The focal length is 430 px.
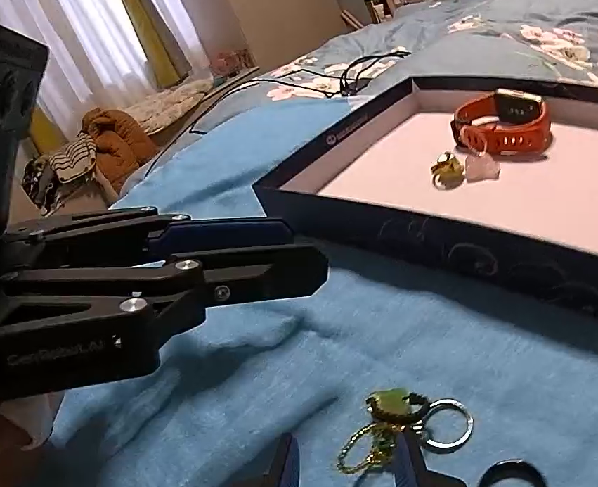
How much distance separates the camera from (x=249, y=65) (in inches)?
97.87

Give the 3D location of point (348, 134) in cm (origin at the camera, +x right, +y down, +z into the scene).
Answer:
(3.4, -8.0, 30.5)

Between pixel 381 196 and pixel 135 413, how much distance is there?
18.2cm

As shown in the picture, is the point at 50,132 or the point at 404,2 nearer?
the point at 50,132

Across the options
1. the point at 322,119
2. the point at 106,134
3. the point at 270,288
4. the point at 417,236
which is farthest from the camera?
the point at 106,134

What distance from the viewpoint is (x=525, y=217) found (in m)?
0.195

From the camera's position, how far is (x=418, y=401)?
13.2 cm

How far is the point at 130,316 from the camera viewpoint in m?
0.096

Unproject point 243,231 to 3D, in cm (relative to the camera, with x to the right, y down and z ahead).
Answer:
(-2.3, -0.5, 18.0)

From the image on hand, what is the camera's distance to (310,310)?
0.199m

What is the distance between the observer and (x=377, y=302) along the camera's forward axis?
7.36 inches

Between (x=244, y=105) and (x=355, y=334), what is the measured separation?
0.813 meters

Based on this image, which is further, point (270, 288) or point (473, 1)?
point (473, 1)

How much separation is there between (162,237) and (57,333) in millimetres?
82

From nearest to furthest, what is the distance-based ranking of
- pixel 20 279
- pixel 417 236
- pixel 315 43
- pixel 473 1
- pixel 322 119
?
pixel 20 279 → pixel 417 236 → pixel 322 119 → pixel 473 1 → pixel 315 43

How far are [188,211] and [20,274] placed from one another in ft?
0.761

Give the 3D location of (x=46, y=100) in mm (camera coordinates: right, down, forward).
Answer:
(-1410, -877, 2046)

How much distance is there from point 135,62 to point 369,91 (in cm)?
227.4

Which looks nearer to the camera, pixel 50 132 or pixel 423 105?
pixel 423 105

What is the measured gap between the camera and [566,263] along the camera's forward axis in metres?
0.132

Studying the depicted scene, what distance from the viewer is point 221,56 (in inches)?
99.61

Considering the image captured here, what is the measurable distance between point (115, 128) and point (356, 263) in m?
2.083

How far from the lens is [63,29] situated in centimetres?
200.6
